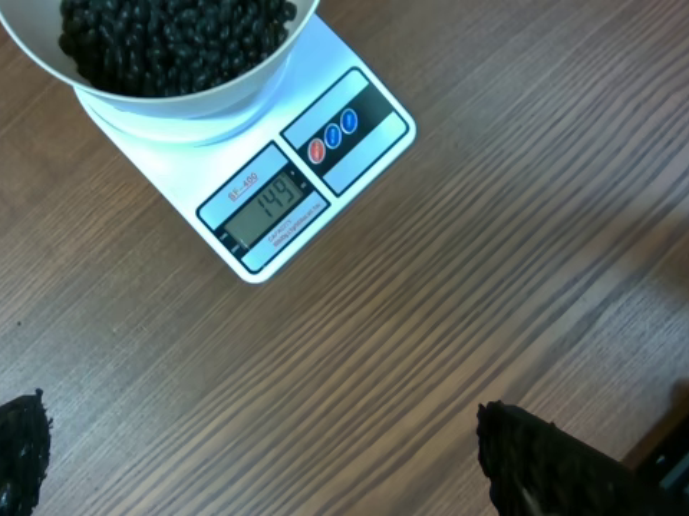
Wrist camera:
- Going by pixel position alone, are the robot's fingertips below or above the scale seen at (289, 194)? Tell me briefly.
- The robot's fingertips appear below the scale seen at (289, 194) in the photo.
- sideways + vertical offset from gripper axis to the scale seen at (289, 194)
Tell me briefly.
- Move 1 cm to the right and 2 cm down.
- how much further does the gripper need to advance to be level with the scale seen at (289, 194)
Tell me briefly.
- Approximately 21 cm.
